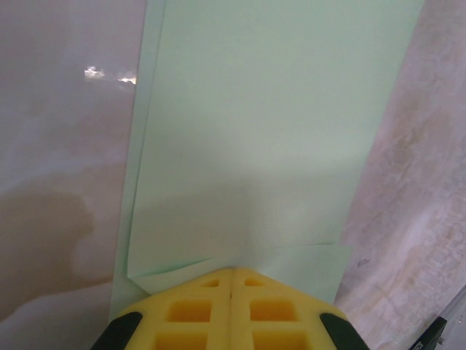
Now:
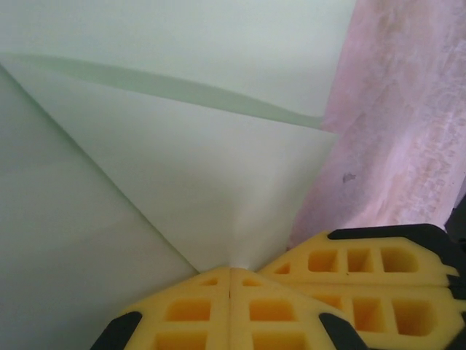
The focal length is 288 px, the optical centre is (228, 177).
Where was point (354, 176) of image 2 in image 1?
[368, 260]
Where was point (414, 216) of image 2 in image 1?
[433, 275]
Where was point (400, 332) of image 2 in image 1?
out of view
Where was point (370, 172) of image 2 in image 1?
[385, 252]
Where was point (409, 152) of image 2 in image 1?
[427, 226]
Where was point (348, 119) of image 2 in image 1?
[365, 221]
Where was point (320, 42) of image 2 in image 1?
[343, 177]
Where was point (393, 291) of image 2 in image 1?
out of view
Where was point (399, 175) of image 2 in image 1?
[415, 247]
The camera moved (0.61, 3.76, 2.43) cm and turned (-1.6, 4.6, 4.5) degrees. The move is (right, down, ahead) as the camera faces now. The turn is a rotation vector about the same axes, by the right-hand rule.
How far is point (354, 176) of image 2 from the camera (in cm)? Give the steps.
In image 1: (368, 260)
Lens distortion: small
Corrected for the turn = (368, 260) rotated by (1.6, -4.6, -4.5) degrees = (345, 239)
Parallax in y = 239 - 176 = 63 px
Pixels from centre = 239 - 177 = 62 px
Depth = (focal length · move down - pixels from centre · move ahead) / parallax = (288 · 3.76 - 62 · 2.43) / 63 = (1082.88 - 150.66) / 63 = 932.22 / 63 = 14.8 cm
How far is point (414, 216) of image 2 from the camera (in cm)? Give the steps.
In image 1: (433, 275)
Lens distortion: small
Corrected for the turn = (433, 275) rotated by (1.6, -4.6, -4.5) degrees = (405, 247)
Parallax in y = 247 - 216 = 31 px
Pixels from centre = 247 - 177 = 70 px
Depth = (focal length · move down - pixels from centre · move ahead) / parallax = (288 · 3.76 - 70 · 2.43) / 31 = (1082.88 - 170.1) / 31 = 912.78 / 31 = 29.4 cm
